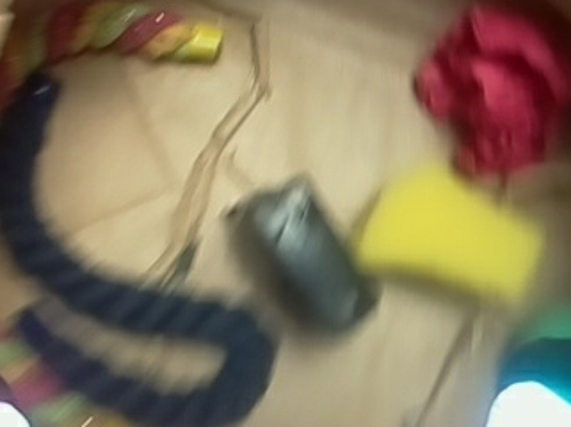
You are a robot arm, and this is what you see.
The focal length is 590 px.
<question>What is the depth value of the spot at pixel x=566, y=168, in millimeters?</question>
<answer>The spot at pixel x=566, y=168 sits 227 millimeters from the camera.</answer>
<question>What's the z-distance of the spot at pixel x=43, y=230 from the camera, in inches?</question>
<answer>The spot at pixel x=43, y=230 lies at roughly 8.0 inches from the camera.</answer>
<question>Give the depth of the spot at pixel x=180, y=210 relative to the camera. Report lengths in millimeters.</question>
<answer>The depth of the spot at pixel x=180, y=210 is 217 millimeters.</answer>
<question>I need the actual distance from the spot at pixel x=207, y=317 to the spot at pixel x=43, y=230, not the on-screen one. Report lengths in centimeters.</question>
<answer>Measured in 3D, the distance from the spot at pixel x=207, y=317 to the spot at pixel x=43, y=230 is 6.7 centimeters.</answer>
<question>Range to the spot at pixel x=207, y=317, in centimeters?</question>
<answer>In this image, the depth of the spot at pixel x=207, y=317 is roughly 19.6 centimeters.</answer>
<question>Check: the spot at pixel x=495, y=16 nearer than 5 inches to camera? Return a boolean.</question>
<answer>false</answer>
